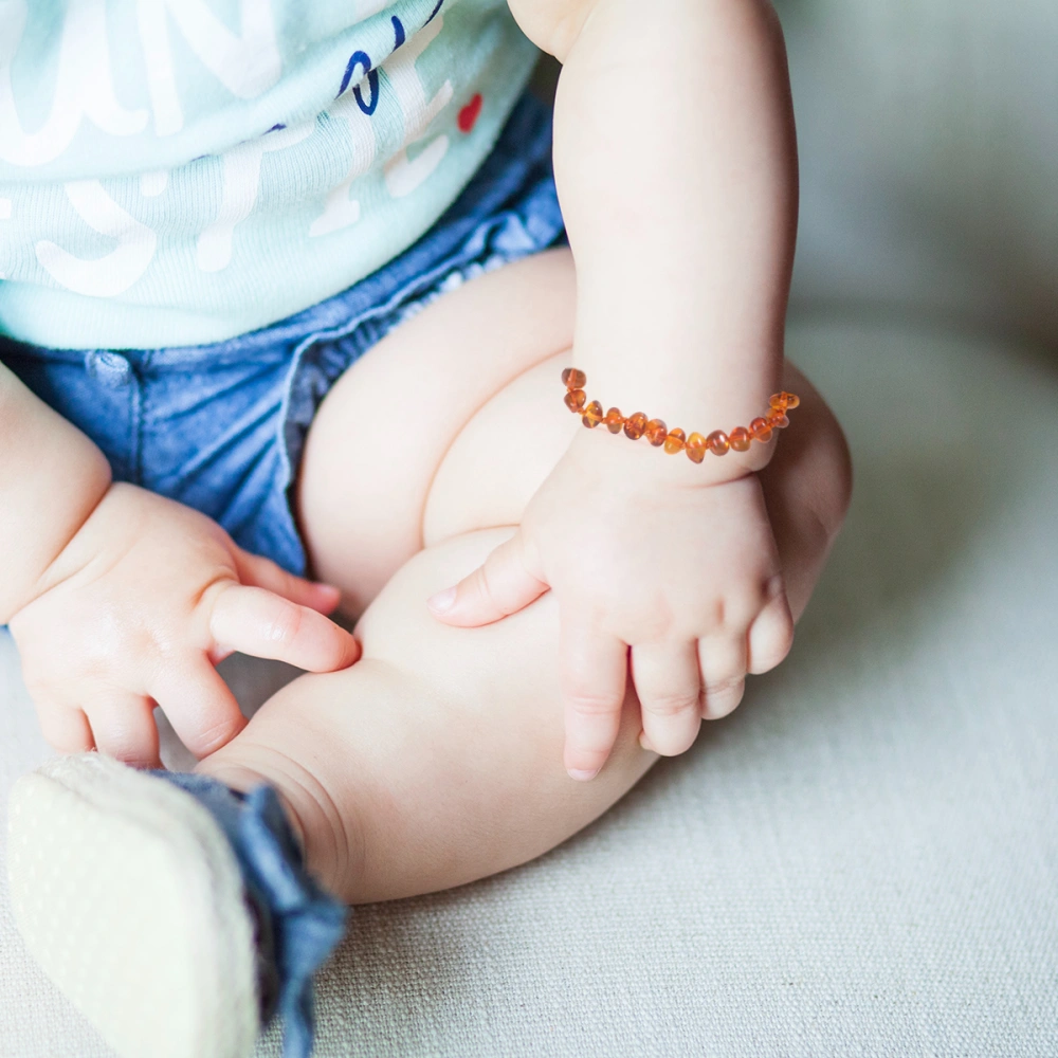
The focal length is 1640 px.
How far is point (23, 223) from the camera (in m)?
0.371
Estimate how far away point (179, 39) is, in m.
0.359
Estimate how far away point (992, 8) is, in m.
0.472
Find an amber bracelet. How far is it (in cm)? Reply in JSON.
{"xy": [676, 435], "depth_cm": 33.4}
